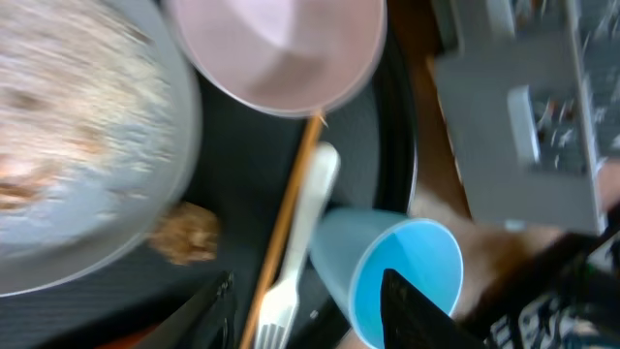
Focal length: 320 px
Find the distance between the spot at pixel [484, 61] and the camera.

230 millimetres

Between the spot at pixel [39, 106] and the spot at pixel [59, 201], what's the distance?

52 millimetres

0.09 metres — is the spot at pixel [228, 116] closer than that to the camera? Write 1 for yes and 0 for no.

0

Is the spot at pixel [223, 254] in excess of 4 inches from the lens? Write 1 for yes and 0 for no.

1

